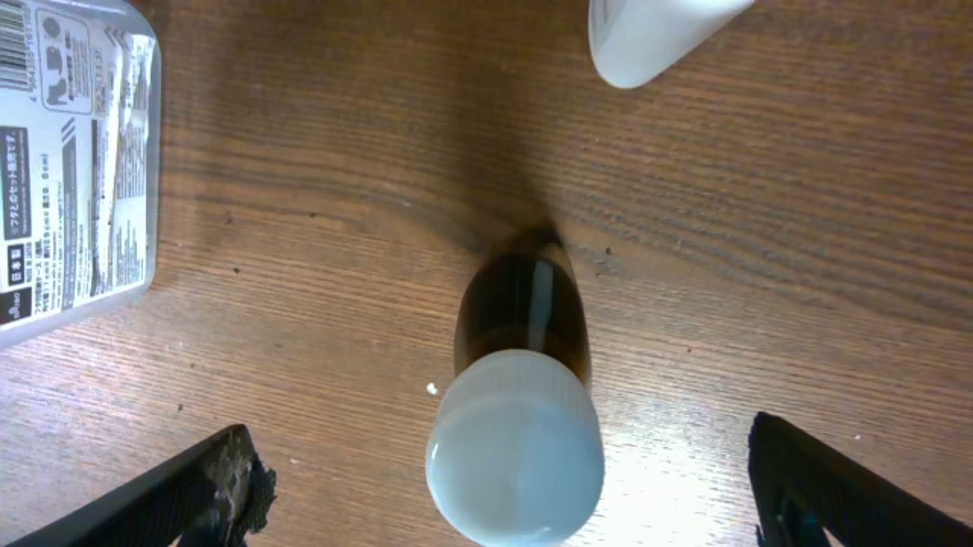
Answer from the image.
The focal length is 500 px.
> The white bottle at [643, 31]: how far in front of the fingers, along the direction the hand points?
(a) 2.2 cm (b) 1.1 cm (c) 4.4 cm
c
> Exercise: find the lateral displacement from the fingertips to the white bottle at [643, 31].
(a) left 3.4 cm (b) right 3.4 cm
b
